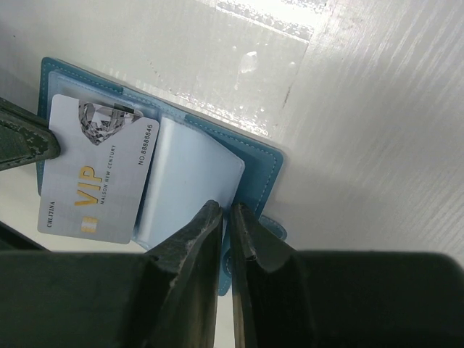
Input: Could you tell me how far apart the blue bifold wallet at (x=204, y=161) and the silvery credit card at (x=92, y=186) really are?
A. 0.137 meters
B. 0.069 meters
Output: B
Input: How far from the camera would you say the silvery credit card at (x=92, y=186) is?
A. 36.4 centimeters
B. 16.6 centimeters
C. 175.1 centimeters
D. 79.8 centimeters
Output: B
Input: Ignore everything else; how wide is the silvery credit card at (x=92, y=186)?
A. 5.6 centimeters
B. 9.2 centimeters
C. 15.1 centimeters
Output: A
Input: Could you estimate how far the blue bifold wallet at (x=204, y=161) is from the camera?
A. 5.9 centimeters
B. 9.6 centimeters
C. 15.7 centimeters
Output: C
